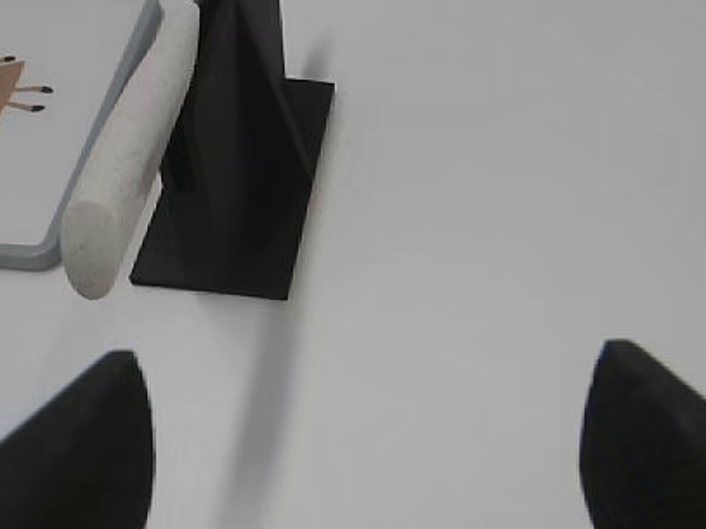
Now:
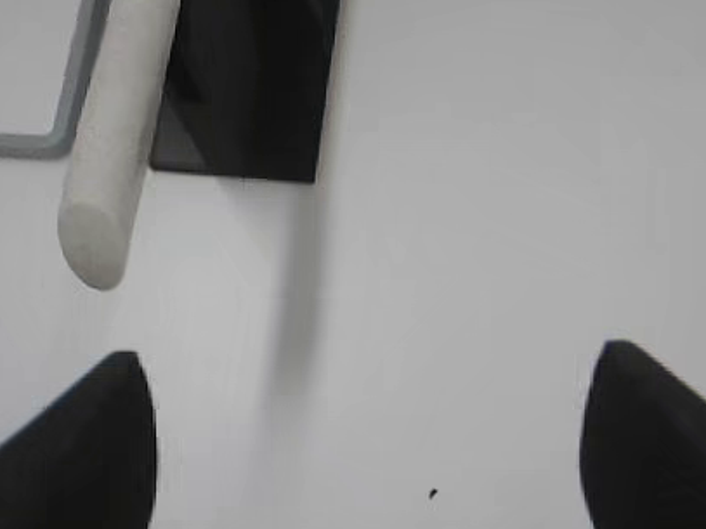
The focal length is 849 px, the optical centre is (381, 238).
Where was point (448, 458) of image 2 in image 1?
out of view
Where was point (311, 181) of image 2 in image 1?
[284, 299]
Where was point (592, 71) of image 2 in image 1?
[547, 221]
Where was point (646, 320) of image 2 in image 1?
hidden
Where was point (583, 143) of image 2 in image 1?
[541, 278]
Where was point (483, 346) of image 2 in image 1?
[447, 455]
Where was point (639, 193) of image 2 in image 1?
[594, 323]
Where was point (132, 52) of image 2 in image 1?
[148, 101]
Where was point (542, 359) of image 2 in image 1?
[506, 470]
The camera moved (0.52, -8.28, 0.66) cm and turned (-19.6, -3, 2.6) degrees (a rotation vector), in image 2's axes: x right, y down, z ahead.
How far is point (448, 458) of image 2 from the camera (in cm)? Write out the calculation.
Same point in image 1: out of view, so can't triangulate
Depth by eye ≈ 35.2 cm
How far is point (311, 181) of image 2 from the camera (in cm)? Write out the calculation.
Same point in image 1: (284, 299)
Lens distortion: small
Without the rotation = (284, 299) rotated by (19.6, 3, -2.6) degrees = (323, 7)
Parallax in y = 7 - 181 = -174 px
Pixels from centre = 7 - 238 = -231 px
Depth = (focal length × move down - pixels from centre × move ahead) / parallax = (849 × (-8.28) - (-231) × 0.66) / (-174) = (-7029.72 - (-152.46)) / (-174) = -6877.26 / (-174) = 39.5 cm
